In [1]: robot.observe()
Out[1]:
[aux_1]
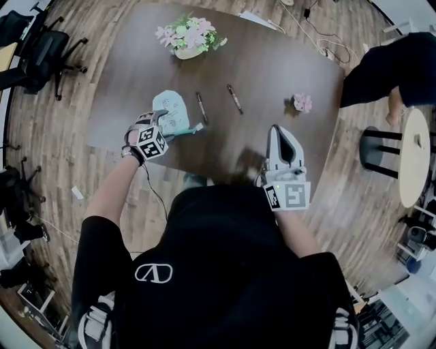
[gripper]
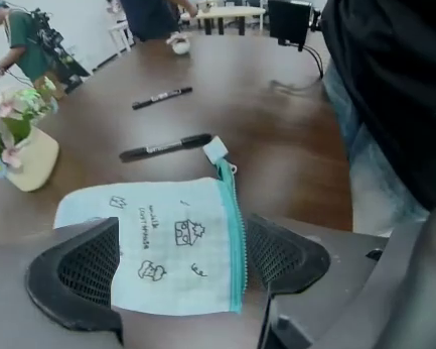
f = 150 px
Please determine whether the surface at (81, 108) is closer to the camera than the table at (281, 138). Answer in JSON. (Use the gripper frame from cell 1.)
{"estimate": false}
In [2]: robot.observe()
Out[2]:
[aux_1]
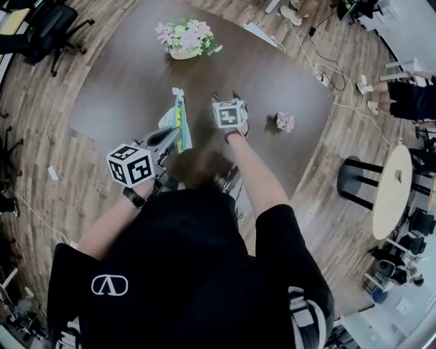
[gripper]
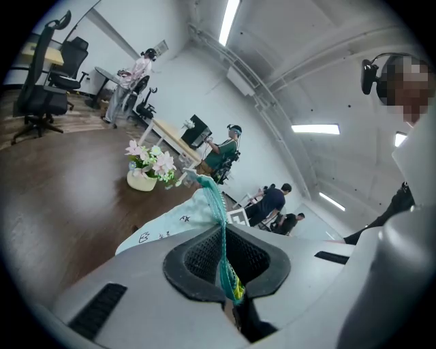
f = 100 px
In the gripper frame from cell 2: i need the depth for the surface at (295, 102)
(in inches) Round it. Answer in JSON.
{"estimate_in": 85}
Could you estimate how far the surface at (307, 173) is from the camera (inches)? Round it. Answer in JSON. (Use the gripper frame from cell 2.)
{"estimate_in": 156}
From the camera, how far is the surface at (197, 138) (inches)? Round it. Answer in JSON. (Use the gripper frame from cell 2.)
{"estimate_in": 70}
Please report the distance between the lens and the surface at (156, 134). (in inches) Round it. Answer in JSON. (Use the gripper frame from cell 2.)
{"estimate_in": 113}
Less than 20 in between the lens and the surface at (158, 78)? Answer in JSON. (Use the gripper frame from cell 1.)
{"estimate": true}
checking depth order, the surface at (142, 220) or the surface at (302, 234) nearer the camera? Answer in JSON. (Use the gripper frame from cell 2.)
{"estimate": "surface at (142, 220)"}
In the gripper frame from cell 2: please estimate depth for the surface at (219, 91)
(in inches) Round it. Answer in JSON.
{"estimate_in": 106}
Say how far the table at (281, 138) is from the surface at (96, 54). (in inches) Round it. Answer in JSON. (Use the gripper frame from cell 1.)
{"estimate_in": 153}
